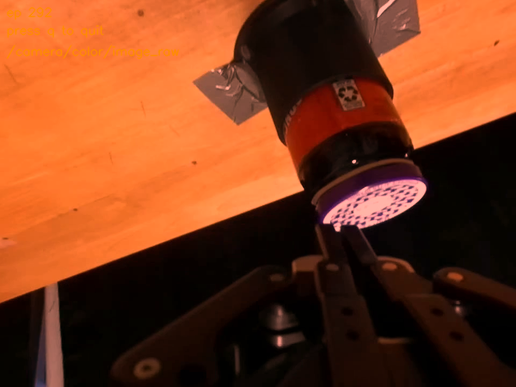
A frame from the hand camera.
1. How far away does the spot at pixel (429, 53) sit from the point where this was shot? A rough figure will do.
Maybe 0.33 m.
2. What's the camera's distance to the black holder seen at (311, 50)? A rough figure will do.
Approximately 0.24 m.
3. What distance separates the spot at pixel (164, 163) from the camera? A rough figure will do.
Depth: 0.38 m.
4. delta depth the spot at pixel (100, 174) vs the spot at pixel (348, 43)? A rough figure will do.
Around 0.13 m deeper.
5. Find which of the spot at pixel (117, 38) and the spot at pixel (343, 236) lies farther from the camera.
The spot at pixel (117, 38).
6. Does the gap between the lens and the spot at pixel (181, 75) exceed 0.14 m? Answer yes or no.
yes
